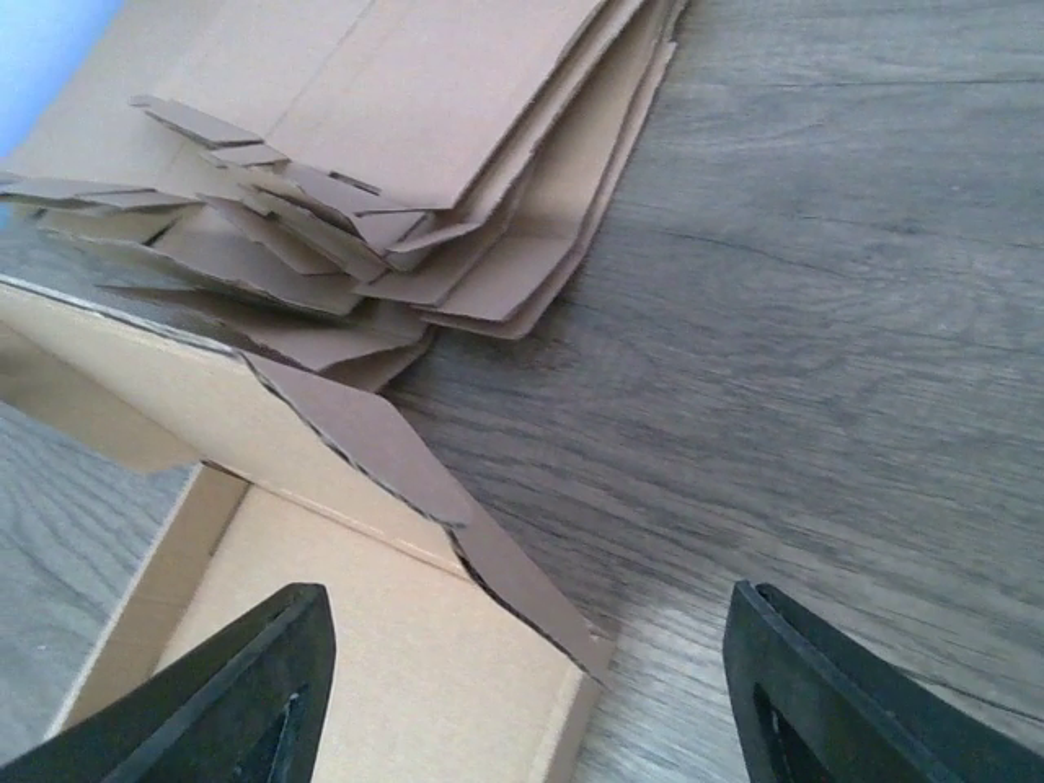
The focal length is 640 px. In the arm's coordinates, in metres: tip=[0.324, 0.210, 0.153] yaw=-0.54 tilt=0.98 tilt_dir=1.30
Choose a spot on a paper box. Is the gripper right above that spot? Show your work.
Paper box: pixel (468, 664)
Spot straight below the gripper: (683, 679)
Offset right in the image: about -0.079 m
Offset up in the image: about 0.006 m
Image right, in the arm's axes = (cos(yaw), sin(yaw)) = (cos(-0.54), sin(-0.54)) = (0.858, -0.514)
Image up, in the arm's axes = (-sin(yaw), cos(yaw)) = (0.514, 0.858)
Move = offset right * image right + offset up * image up = -0.079 * (0.858, -0.514) + 0.006 * (0.514, 0.858) = (-0.065, 0.046) m
New position = tip + move = (0.324, 0.210) + (-0.065, 0.046) = (0.259, 0.256) m
Distance to move = sqrt((-0.065)^2 + 0.046^2) = 0.080 m
Lined up (within 0.02 m)? 0.080 >= 0.02, so no
